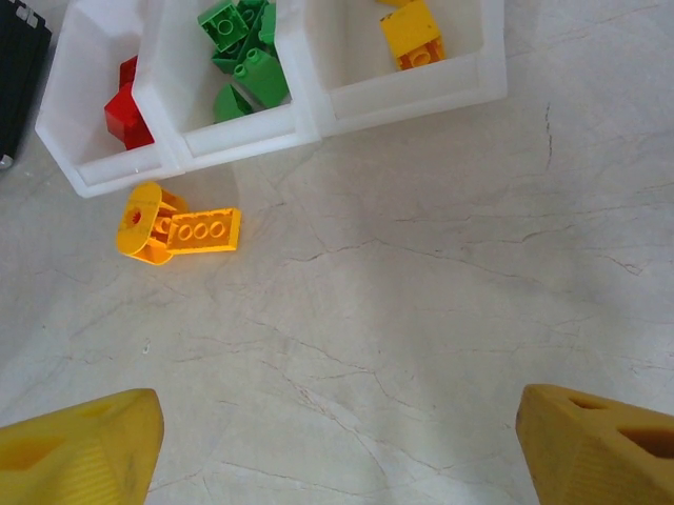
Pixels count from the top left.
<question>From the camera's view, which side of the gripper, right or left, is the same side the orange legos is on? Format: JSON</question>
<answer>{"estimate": "left"}</answer>
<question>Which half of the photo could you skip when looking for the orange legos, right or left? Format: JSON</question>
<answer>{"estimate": "right"}</answer>
